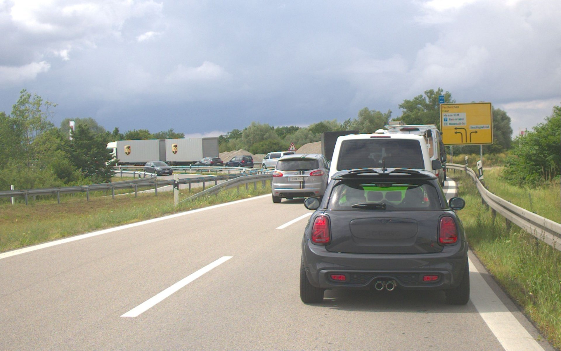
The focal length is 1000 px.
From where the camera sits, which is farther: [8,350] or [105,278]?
[105,278]

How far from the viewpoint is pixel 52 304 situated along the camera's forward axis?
1069cm

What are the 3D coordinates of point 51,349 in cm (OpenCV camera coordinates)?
(-183, 142, 808)

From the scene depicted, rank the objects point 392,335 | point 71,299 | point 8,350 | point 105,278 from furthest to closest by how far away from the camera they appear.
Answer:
point 105,278 → point 71,299 → point 392,335 → point 8,350

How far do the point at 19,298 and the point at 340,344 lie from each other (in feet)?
14.4

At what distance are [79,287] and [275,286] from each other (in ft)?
7.69

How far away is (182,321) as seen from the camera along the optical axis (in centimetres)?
950

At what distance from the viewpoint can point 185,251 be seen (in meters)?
16.4

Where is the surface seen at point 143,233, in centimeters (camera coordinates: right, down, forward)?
(-277, 125, 2054)

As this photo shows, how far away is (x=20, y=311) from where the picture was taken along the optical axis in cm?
1017

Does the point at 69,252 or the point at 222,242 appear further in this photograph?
the point at 222,242

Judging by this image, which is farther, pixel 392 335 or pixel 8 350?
pixel 392 335

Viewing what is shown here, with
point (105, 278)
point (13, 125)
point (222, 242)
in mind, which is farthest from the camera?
point (13, 125)

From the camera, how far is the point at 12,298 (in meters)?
11.1

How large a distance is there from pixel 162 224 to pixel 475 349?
15.9 metres

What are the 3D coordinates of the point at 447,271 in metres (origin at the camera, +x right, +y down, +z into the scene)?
(1.65, 0.96, 9.83)

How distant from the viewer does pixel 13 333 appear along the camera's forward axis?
29.2 ft

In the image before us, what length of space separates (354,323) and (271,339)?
1189 millimetres

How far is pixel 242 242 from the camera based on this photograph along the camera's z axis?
18.3m

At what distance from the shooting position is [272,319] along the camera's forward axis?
9.50 meters

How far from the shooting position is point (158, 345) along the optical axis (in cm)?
820

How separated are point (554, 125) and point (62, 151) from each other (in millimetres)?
40728

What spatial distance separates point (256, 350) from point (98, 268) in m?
6.48
